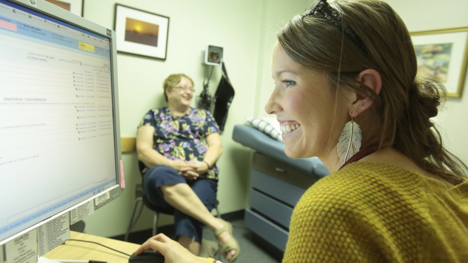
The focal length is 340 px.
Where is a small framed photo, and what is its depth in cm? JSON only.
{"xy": [141, 32], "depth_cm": 232.9}
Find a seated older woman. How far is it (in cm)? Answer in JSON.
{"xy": [184, 165], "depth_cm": 219.6}
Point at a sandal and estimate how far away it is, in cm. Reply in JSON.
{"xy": [229, 242], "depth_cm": 188.1}
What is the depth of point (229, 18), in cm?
276.4
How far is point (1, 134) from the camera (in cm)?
68.5
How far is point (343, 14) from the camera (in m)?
0.843
